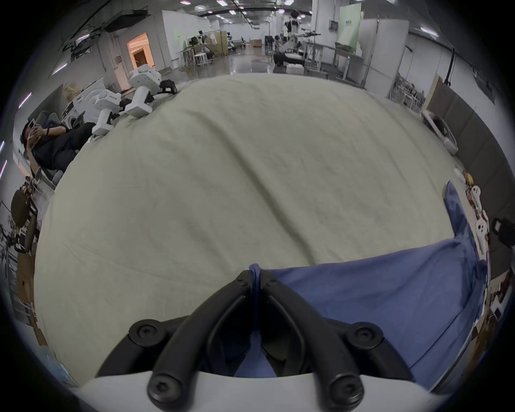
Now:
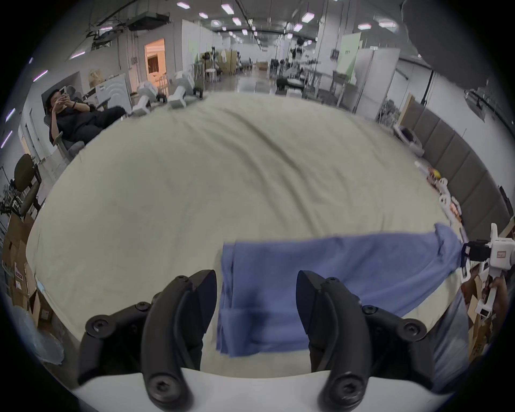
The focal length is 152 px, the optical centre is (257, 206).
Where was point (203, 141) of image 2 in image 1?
[149, 208]
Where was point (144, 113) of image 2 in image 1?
[106, 131]
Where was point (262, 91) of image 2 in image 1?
[259, 69]
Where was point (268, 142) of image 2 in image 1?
[271, 196]
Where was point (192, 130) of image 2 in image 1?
[138, 172]
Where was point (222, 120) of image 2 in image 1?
[187, 138]
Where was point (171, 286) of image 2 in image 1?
on the gripper
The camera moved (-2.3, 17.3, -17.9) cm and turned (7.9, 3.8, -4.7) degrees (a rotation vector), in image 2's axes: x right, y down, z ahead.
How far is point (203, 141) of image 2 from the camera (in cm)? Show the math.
Match in image 1: (149, 208)
Lens distortion: too large to triangulate
Estimated depth ≈ 33.8 cm
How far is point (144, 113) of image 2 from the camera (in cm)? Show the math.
Match in image 1: (106, 131)
Lens distortion: too large to triangulate
Estimated depth ≈ 52.2 cm
